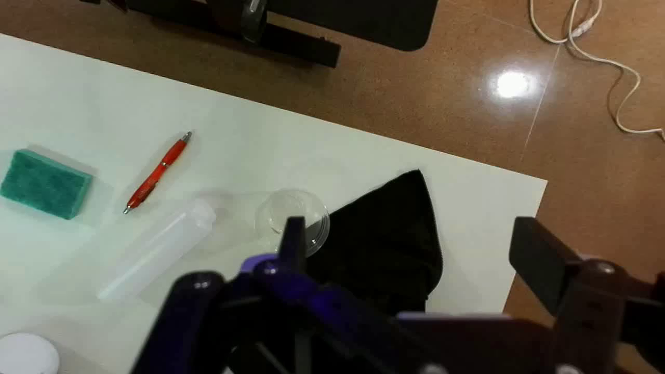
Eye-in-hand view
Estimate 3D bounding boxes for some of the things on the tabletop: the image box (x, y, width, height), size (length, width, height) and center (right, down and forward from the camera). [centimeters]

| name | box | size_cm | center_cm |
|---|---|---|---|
| translucent plastic bottle | [97, 198, 120, 103] | [17.9, 5.4, 3.1] | [-23.6, 8.4, 51.5] |

